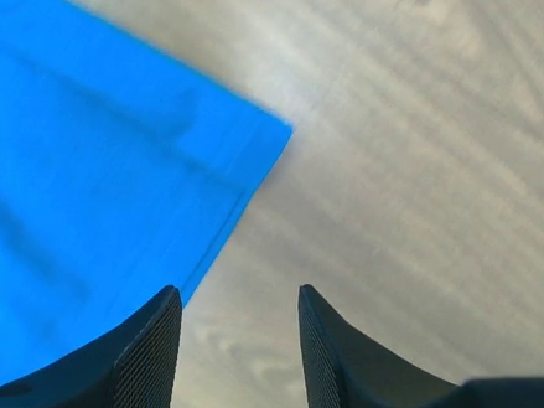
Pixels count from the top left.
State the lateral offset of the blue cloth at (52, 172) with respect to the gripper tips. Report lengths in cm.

7.2 cm to the left

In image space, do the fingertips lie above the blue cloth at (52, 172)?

no

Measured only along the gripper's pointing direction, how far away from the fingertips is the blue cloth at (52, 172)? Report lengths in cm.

~5.7 cm

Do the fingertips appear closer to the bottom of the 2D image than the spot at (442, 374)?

no

